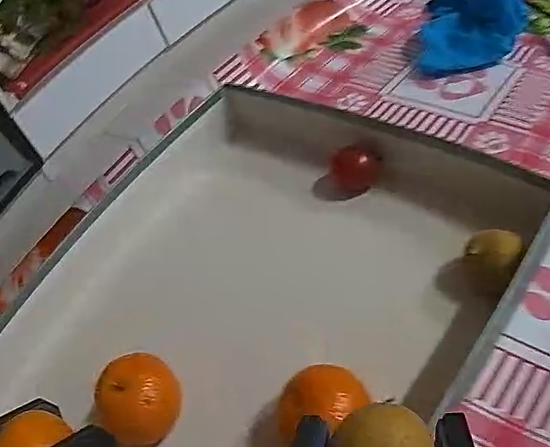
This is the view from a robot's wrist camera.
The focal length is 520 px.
camera to the surface at 294,285 distance pls
Roughly is fine. Answer: 240mm
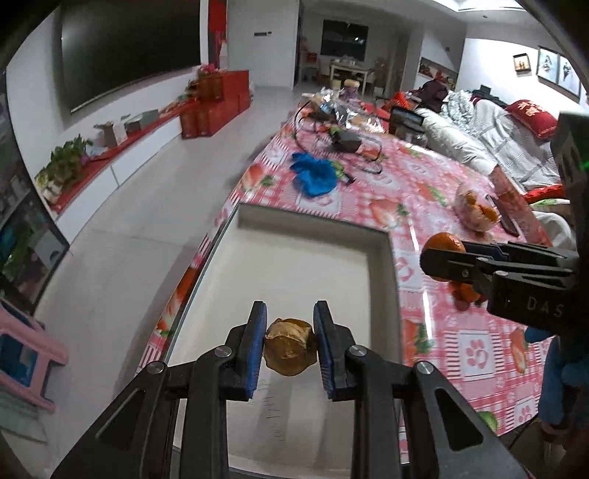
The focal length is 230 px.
camera to the surface at 282,58 distance pls
Roughly is fine. Answer: 3144mm
